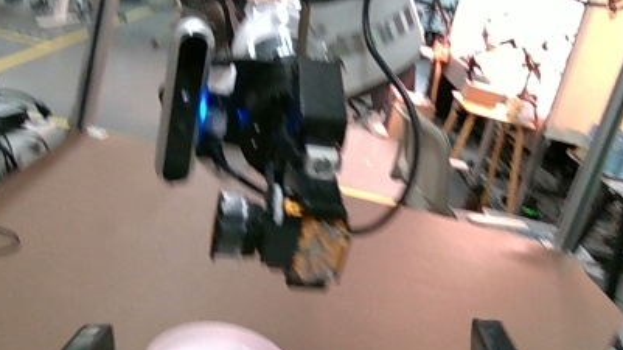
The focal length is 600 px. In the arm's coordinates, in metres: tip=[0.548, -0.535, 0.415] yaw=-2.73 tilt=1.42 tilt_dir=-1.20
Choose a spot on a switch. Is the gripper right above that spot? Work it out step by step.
Switch: at (281, 237)
Where the gripper would land: below the picture
Offset right in the picture ≈ -0.001 m
Offset up in the picture ≈ 0.242 m
Picture right, in the arm's axes = (cos(yaw), sin(yaw)) = (cos(-2.73), sin(-2.73)) = (-0.916, -0.400)
Picture up, in the arm's axes = (-sin(yaw), cos(yaw)) = (0.400, -0.916)
Move = offset right × picture right + offset up × picture up = -0.001 × (-0.916, -0.400) + 0.242 × (0.400, -0.916) = (0.098, -0.221) m
New position = tip + move = (0.548, -0.535) + (0.098, -0.221) = (0.646, -0.756) m
Distance to move = √(0.098² + (-0.221)²) = 0.242 m
Lined up (within 0.02 m)? 0.242 ≥ 0.02, so no
